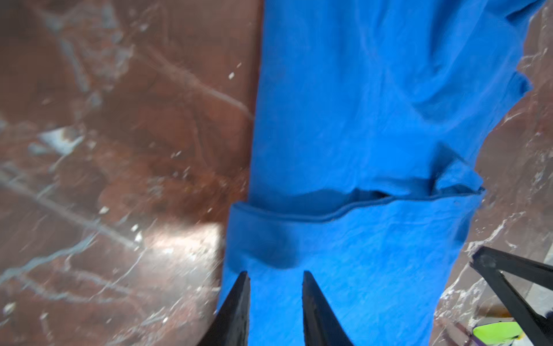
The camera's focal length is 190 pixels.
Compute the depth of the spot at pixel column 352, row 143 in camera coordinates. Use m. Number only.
0.110
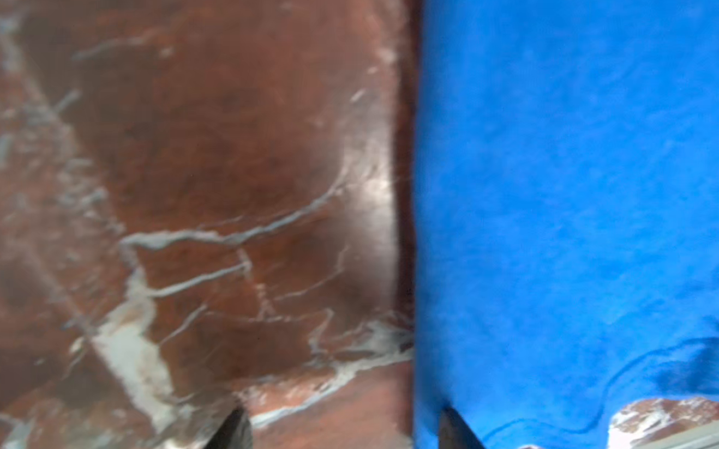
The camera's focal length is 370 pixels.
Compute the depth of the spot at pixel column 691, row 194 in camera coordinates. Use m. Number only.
0.093
